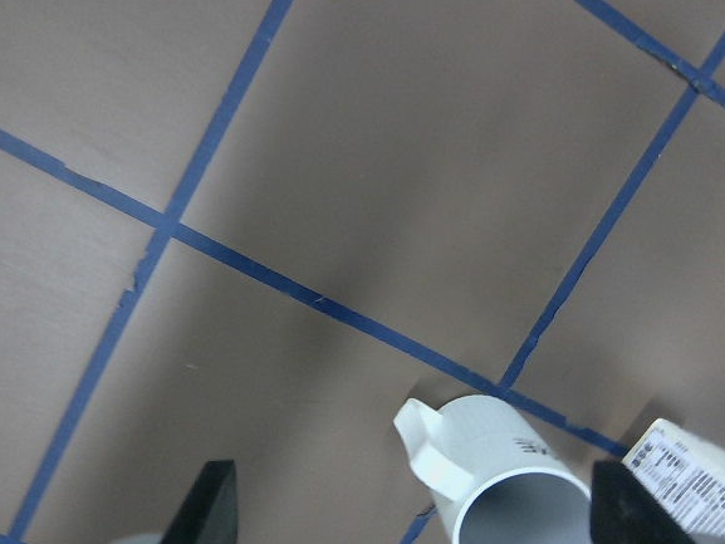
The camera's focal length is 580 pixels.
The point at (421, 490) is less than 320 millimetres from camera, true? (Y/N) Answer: N
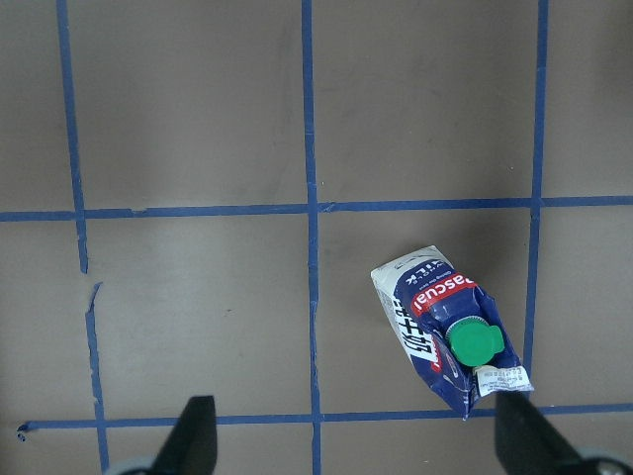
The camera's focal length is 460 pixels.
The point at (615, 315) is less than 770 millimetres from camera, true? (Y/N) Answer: Y
